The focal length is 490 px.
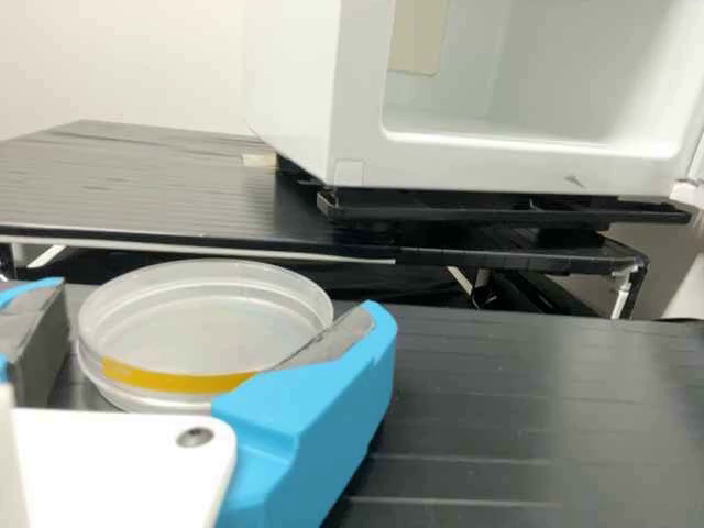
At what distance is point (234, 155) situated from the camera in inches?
24.06

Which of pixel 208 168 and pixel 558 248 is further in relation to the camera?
pixel 208 168

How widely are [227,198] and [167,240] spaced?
0.353ft

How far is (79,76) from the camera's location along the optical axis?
2.753ft

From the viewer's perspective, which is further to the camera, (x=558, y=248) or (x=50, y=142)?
(x=50, y=142)

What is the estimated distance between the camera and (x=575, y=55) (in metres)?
0.464

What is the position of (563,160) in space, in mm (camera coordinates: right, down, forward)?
(147, -71, 345)

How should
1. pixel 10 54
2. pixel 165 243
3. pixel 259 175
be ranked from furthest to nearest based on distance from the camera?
1. pixel 10 54
2. pixel 259 175
3. pixel 165 243

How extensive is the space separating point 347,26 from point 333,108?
0.145ft

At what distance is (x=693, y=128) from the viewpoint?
0.364 meters

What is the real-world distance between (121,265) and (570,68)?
0.427 meters

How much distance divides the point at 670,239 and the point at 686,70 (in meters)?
0.131

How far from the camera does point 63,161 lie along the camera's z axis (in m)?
0.479

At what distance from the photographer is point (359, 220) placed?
333 mm

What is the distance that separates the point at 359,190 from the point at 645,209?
22.2 centimetres

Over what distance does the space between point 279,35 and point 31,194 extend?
229 mm

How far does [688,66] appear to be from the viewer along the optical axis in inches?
14.17

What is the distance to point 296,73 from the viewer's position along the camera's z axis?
36.8 cm

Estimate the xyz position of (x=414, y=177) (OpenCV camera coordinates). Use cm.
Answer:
(4.1, -5.6, 32.3)

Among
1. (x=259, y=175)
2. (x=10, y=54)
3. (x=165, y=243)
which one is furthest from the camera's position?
(x=10, y=54)

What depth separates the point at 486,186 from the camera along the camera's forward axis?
0.339 m

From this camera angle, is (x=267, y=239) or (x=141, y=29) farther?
(x=141, y=29)

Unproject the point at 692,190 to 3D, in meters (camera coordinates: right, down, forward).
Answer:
(0.249, -0.053, 0.364)
